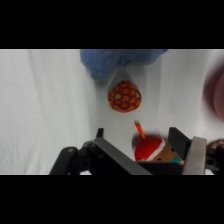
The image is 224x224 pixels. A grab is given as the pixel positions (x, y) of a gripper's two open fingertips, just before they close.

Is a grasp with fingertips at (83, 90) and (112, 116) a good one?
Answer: No

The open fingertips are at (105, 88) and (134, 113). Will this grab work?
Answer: Yes

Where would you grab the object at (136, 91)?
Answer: [[105, 104], [144, 90]]

